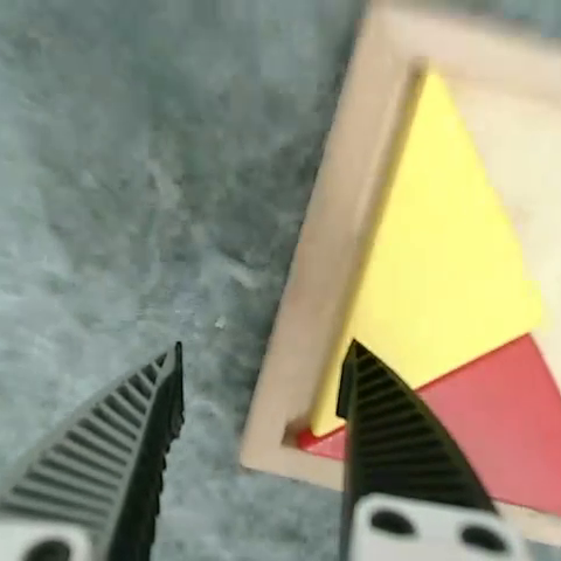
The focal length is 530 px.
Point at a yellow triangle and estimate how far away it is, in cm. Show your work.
Pixel: (445, 292)
Edges: (369, 252), (541, 308)
Apparent size = sqrt((541 - 369)^2 + (308 - 252)^2) = 181 px
True size ≈ 5.0 cm
Depth = focal length * true size / apparent size = 530 * 5.0 / 181 = 14.6 cm
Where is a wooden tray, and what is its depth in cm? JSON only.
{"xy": [537, 99], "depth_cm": 12.2}
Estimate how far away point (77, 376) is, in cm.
15.4
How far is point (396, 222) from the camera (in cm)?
13.2
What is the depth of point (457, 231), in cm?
13.3
